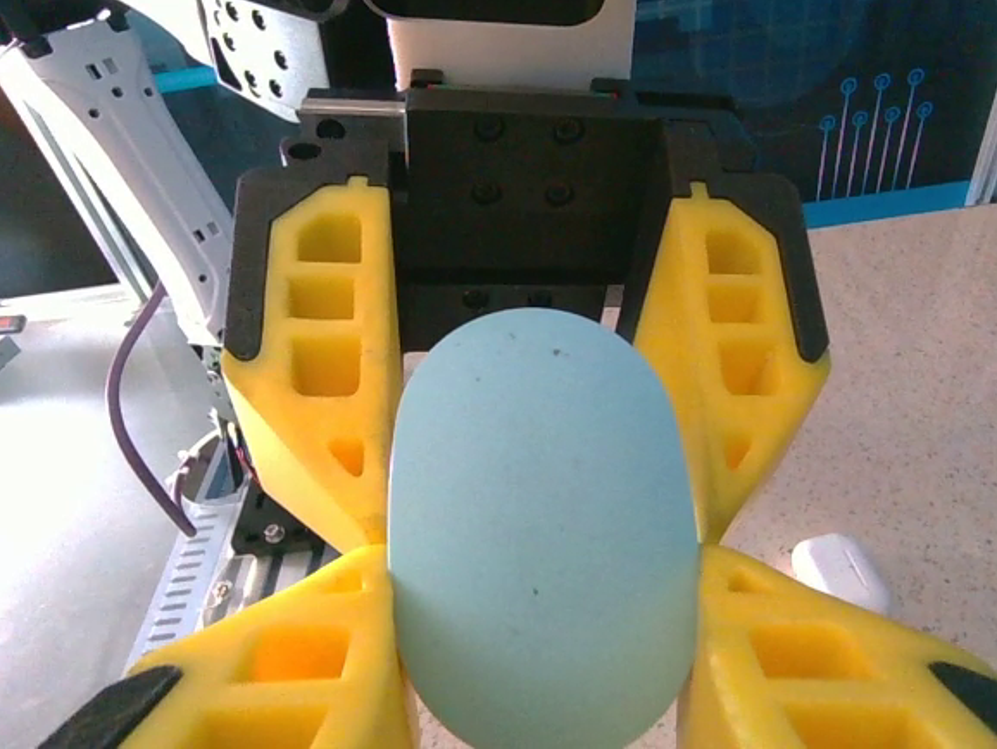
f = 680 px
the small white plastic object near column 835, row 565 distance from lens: 411mm
